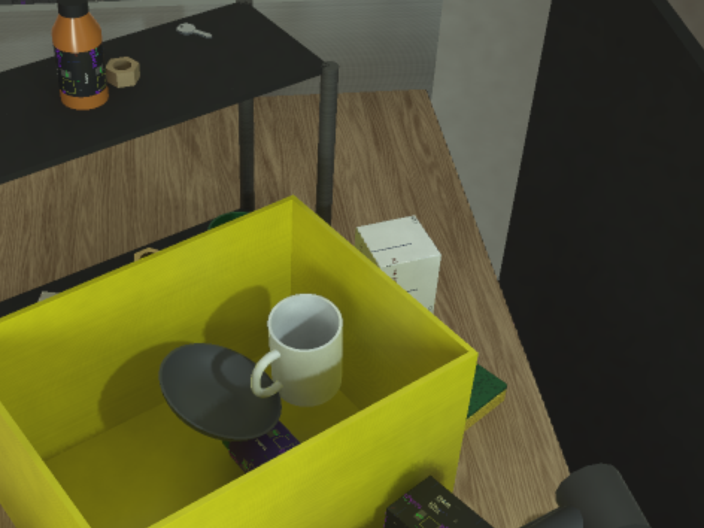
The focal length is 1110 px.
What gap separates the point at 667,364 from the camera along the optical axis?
1.42m

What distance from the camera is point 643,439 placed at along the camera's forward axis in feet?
4.95

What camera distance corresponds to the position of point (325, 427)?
126.1 centimetres

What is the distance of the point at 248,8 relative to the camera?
134.1 cm

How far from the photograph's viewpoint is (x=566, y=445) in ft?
5.98

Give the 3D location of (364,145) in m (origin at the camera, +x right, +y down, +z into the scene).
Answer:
(0.019, -0.179, 1.697)

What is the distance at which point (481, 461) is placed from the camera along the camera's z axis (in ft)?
4.06

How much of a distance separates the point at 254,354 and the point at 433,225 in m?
0.36

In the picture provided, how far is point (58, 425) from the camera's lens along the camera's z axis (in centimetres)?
118.4

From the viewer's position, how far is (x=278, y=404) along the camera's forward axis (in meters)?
1.18

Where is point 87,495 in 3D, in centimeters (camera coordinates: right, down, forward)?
(-28.2, 24.7, 116.9)
